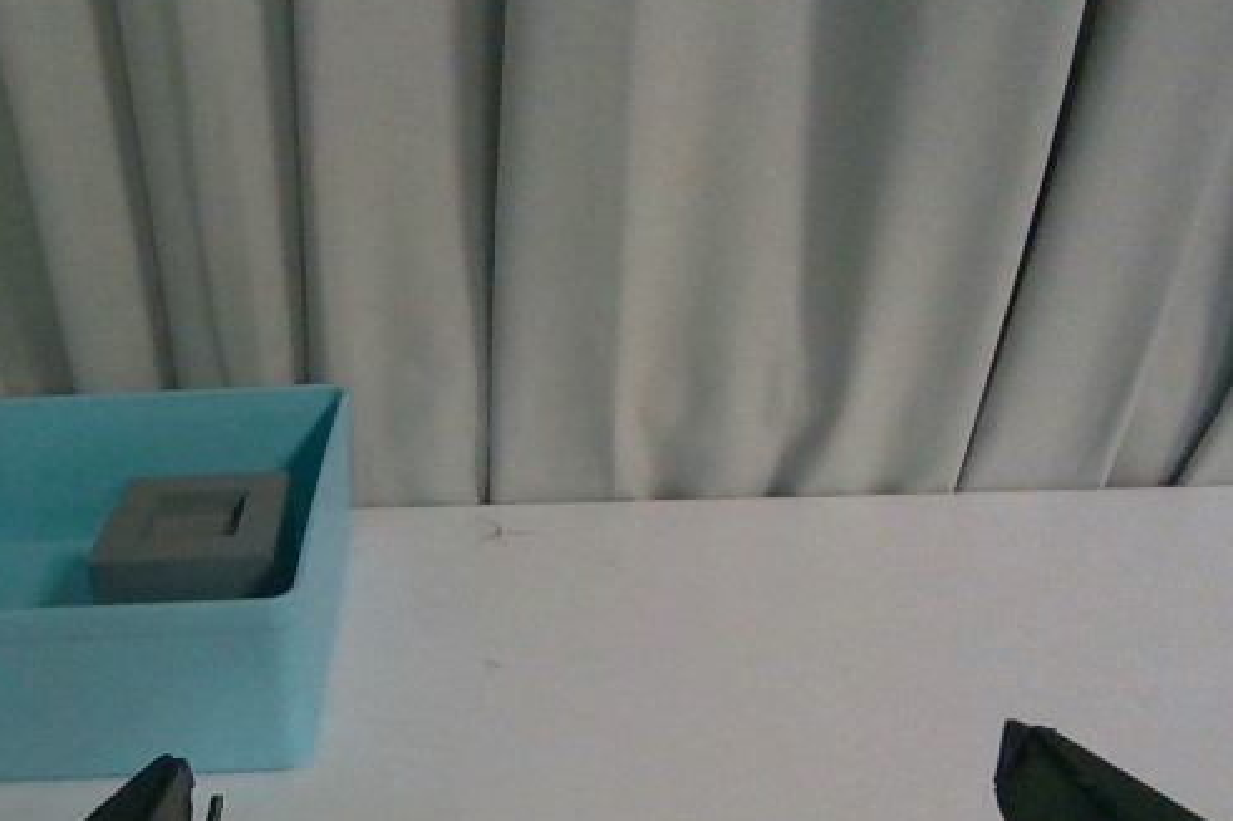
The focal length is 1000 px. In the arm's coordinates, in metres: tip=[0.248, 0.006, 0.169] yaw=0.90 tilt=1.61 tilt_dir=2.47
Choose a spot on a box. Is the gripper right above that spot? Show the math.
Box: pixel (26, 679)
Where the gripper would land: below the image
Gap right in the image ≈ -0.212 m
Gap up in the image ≈ 0.276 m
Image right, in the arm's axes = (cos(yaw), sin(yaw)) = (cos(0.90), sin(0.90)) = (0.622, 0.783)
Image up, in the arm's axes = (-sin(yaw), cos(yaw)) = (-0.783, 0.622)
Move = gap right × image right + gap up × image up = -0.212 × (0.622, 0.783) + 0.276 × (-0.783, 0.622) = (-0.348, 0.006) m
Goal = tip + move = (0.248, 0.006) + (-0.348, 0.006) = (-0.100, 0.012) m
Length of the move = √((-0.348)² + 0.006²) = 0.348 m
Lined up (within 0.02 m)? 0.348 ≥ 0.02, so no
